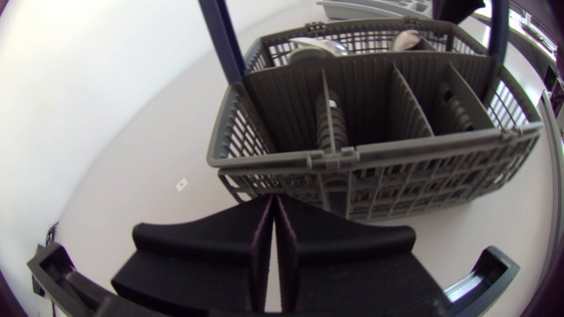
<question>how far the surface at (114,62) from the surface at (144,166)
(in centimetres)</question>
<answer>The distance of the surface at (114,62) from the surface at (144,166) is about 33.0 centimetres.</answer>
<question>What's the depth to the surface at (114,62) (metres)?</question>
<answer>Looking through the camera, the surface at (114,62) is about 0.375 metres away.</answer>
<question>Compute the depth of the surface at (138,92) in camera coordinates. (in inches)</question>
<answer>From the viewpoint of this photo, the surface at (138,92) is 18.3 inches away.</answer>
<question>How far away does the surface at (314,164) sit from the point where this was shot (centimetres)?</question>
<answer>The surface at (314,164) has a depth from the camera of 9.7 centimetres.</answer>
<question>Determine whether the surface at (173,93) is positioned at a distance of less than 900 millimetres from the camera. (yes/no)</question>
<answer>Yes.</answer>
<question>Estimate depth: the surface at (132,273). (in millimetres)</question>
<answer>From the lens, the surface at (132,273) is about 29 millimetres away.</answer>
